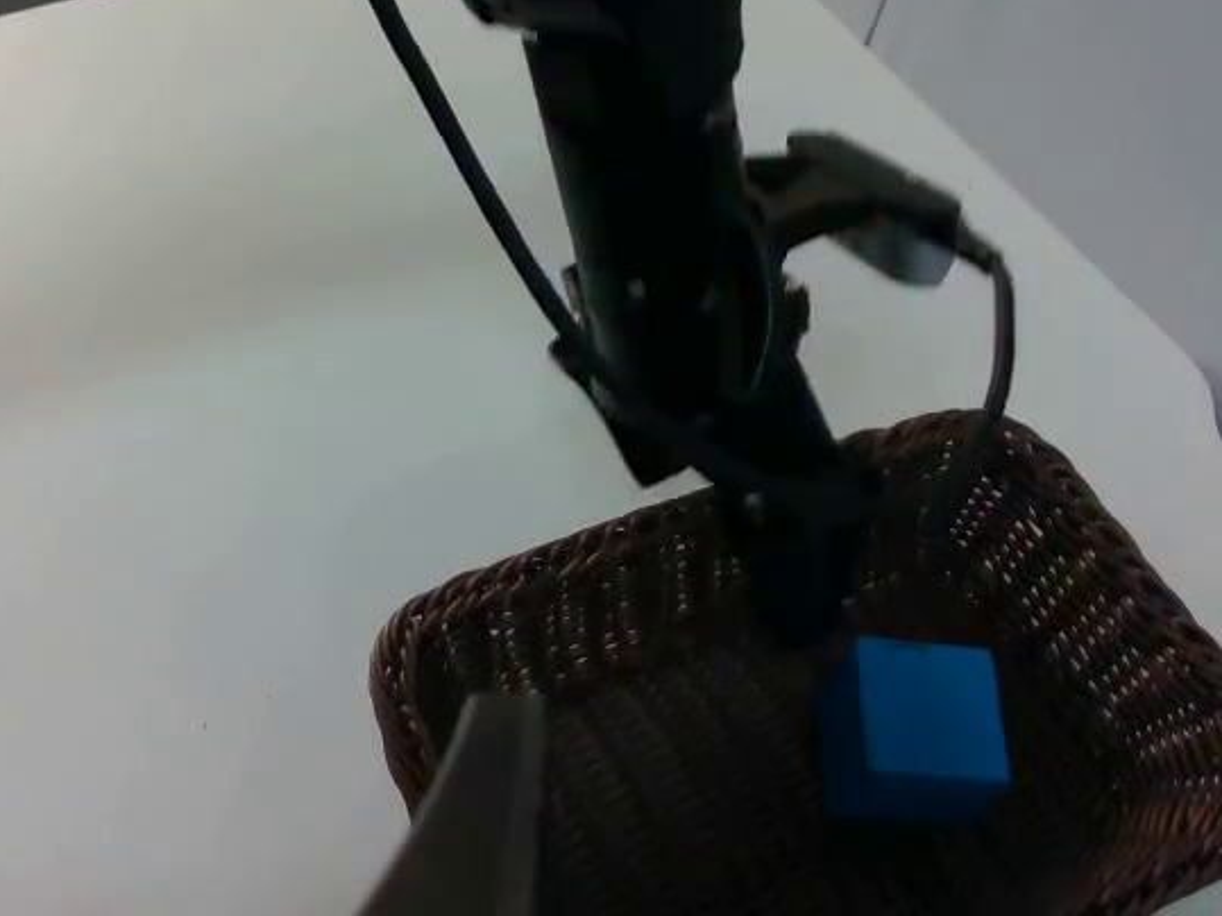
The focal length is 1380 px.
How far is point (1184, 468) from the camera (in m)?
0.647
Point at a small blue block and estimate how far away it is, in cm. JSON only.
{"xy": [912, 733], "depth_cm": 47.9}
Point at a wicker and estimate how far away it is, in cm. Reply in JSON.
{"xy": [681, 803], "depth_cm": 51.4}
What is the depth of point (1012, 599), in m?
0.571
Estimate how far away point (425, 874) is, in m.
0.084
